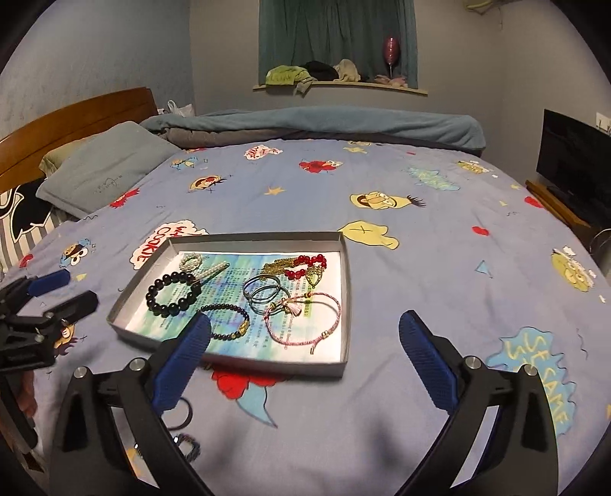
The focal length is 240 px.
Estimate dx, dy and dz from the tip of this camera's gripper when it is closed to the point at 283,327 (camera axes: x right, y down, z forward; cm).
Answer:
(-2.1, 4.8, 11.6)

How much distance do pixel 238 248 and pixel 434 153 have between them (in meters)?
0.859

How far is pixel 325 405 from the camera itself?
170 millimetres

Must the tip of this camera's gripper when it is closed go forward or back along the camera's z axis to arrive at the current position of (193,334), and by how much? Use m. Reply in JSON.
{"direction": "back", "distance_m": 0.038}

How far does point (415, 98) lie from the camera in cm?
164.3

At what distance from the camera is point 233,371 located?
20.1 centimetres

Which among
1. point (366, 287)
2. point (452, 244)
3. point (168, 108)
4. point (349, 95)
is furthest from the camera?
point (349, 95)

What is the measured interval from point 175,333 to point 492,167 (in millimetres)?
1115

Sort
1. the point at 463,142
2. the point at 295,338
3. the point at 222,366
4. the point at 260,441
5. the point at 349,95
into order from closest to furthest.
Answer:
the point at 260,441
the point at 222,366
the point at 295,338
the point at 463,142
the point at 349,95

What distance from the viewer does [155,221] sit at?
0.474 meters

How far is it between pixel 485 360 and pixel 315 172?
593 millimetres

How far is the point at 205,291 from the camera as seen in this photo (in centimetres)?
29.7

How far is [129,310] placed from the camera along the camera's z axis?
25.9 centimetres

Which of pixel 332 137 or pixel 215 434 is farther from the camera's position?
pixel 332 137

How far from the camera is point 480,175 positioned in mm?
595

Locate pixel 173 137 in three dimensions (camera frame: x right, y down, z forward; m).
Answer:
(-0.700, -0.612, 1.029)

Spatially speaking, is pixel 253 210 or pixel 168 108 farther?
pixel 168 108

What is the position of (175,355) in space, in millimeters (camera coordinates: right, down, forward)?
(-48, 40, 73)

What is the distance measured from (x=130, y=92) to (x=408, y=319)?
191.8 centimetres

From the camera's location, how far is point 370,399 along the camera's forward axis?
0.168 metres

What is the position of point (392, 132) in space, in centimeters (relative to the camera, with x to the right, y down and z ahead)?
(40.3, -52.5, 89.9)

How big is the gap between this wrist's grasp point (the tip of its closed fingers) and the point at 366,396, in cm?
11.5

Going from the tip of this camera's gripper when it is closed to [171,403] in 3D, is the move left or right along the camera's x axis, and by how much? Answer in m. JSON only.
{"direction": "left", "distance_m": 0.048}

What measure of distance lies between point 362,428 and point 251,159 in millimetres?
827

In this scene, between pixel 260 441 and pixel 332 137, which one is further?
pixel 332 137

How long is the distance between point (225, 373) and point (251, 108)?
91.64 inches

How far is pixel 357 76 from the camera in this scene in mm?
1759
